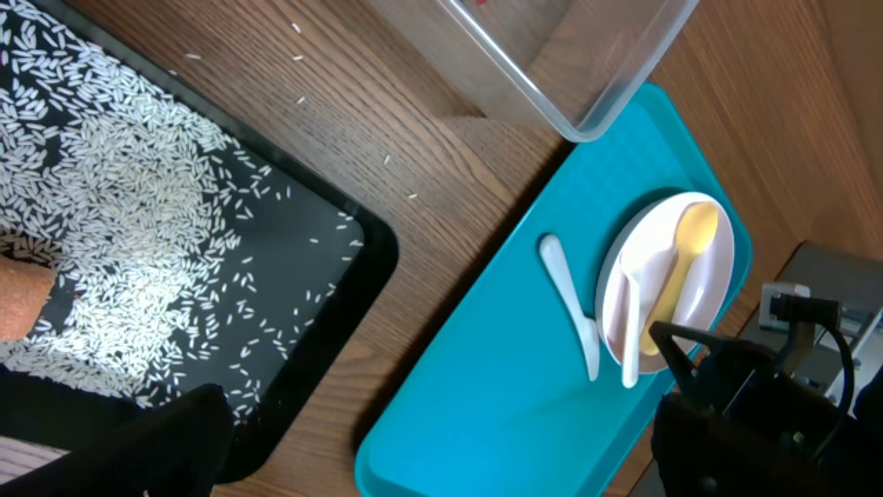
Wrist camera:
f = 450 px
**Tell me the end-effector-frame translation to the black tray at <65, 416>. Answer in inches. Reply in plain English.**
Move the gripper 7.9 inches left, 4.4 inches down and 4.0 inches forward.

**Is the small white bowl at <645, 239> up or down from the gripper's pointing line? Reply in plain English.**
In the end effector's frame, the vertical direction toward the small white bowl at <645, 239> is down.

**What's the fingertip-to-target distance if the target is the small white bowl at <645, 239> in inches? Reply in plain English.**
I'd put it at 14.9 inches.

